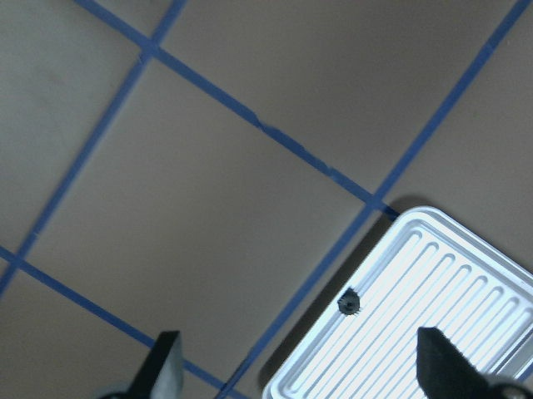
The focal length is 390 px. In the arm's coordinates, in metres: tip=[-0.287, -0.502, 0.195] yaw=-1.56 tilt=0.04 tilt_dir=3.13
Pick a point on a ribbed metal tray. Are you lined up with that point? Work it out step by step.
Ribbed metal tray: pixel (430, 274)
Where the gripper would land: (281, 228)
Error right in the picture ≈ 0.139 m
Error up in the picture ≈ -0.049 m
Picture right, in the arm's axes = (cos(yaw), sin(yaw)) = (cos(-1.56), sin(-1.56)) = (0.011, -1.000)
Picture up, in the arm's axes = (-sin(yaw), cos(yaw)) = (1.000, 0.011)
Move = error right * picture right + error up * picture up = 0.139 * (0.011, -1.000) + (-0.049) * (1.000, 0.011) = (-0.047, -0.140) m
New position = tip + move = (-0.287, -0.502) + (-0.047, -0.140) = (-0.334, -0.642) m
Length of the move = sqrt((-0.047)^2 + (-0.140)^2) = 0.148 m
Lined up (within 0.02 m)? 0.148 >= 0.02, so no
